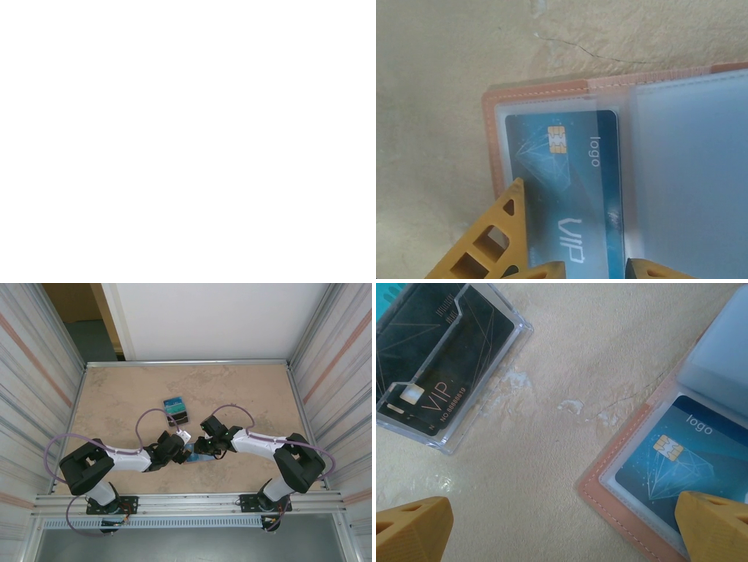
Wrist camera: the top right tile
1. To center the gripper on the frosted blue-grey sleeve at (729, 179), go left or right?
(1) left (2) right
(2)
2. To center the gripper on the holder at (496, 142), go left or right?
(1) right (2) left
(2)
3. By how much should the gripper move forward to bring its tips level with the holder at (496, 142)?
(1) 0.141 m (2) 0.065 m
(2)
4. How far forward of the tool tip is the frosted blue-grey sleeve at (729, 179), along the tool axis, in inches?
0.3 in
